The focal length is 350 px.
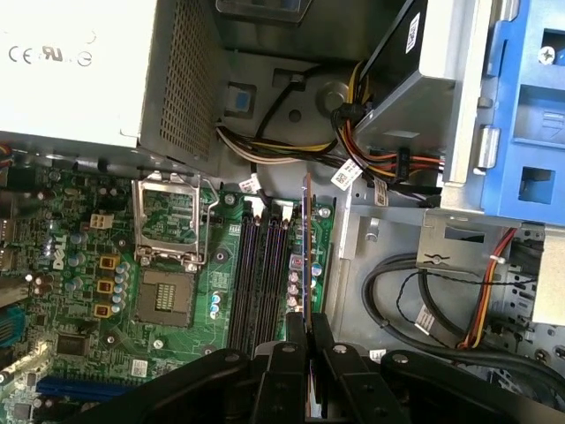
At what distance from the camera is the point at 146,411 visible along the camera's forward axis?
0.260 ft

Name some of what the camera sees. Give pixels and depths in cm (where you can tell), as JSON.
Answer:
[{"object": "empty CPU socket", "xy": [168, 243], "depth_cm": 25.7}, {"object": "ram", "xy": [306, 252]}, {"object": "green motherboard", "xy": [79, 291], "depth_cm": 26.5}]

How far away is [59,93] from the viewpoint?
0.118 m

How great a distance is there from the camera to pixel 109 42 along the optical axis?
0.117 m

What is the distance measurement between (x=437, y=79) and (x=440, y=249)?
13.5 centimetres

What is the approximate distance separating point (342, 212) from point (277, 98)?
102 mm

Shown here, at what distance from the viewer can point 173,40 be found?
0.138 meters

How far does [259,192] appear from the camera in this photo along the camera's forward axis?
25.9cm

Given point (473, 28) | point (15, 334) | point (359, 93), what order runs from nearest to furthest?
1. point (473, 28)
2. point (359, 93)
3. point (15, 334)

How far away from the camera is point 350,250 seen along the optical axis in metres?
0.270

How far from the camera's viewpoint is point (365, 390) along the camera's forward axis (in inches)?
3.41

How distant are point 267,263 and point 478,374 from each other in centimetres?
19.9

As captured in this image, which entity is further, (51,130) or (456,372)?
(51,130)

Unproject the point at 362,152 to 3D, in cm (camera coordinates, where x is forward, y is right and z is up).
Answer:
(23.2, 5.3, 4.2)

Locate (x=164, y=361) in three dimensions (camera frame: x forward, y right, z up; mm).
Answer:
(268, -92, -113)

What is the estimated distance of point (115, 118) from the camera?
0.388 feet

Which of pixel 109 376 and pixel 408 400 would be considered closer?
pixel 408 400

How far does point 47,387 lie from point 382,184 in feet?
0.941
